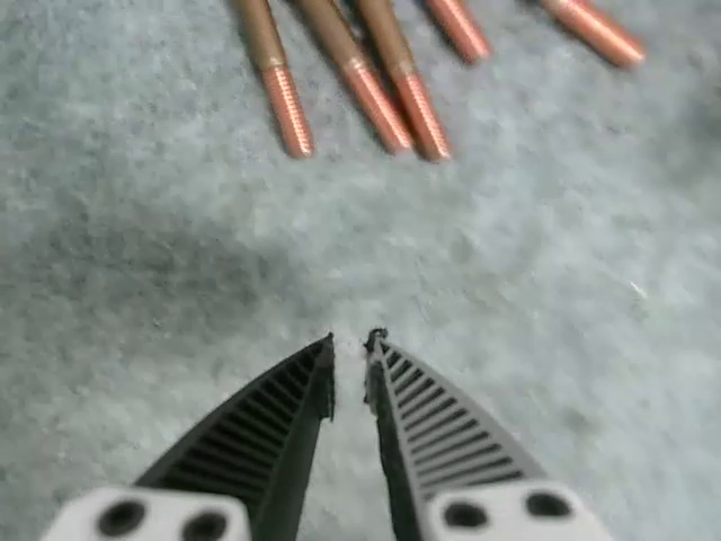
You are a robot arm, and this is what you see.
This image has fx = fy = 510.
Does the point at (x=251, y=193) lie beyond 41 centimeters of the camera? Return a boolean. False
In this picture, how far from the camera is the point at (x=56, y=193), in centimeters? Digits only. 18.0
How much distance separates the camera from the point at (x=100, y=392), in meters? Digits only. 0.187
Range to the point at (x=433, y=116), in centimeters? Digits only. 15.7
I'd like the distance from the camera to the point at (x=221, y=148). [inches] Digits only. 6.7
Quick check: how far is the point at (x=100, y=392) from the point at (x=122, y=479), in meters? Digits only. 0.034
